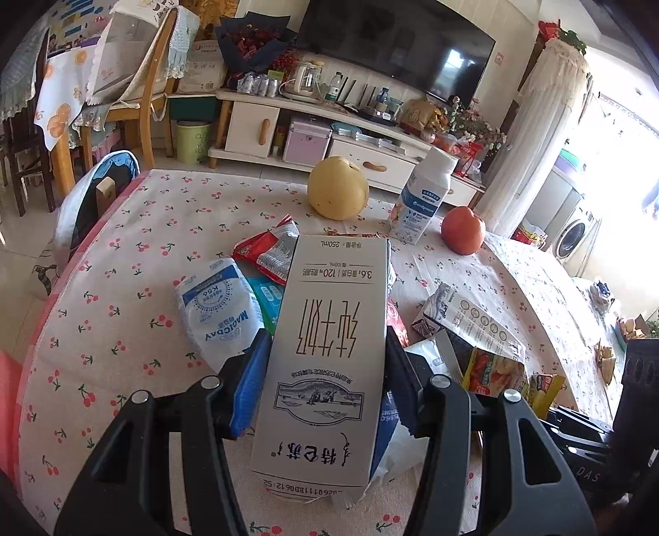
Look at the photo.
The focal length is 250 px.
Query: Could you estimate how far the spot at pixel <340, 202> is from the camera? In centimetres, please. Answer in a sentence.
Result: The spot at pixel <340, 202> sits about 29.9 cm away.
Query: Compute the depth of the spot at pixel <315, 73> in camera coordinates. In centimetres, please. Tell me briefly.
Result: About 107.6 cm from the camera.
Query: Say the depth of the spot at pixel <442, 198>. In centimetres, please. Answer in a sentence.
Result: The camera is 29.1 cm from the spot at pixel <442, 198>.
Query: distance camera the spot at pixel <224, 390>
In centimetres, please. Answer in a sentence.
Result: I'd say 7.3 cm.
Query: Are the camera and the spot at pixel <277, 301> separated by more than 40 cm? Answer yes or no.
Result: No
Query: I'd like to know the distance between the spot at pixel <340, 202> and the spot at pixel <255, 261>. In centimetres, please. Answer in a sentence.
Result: My estimate is 13.7 cm.
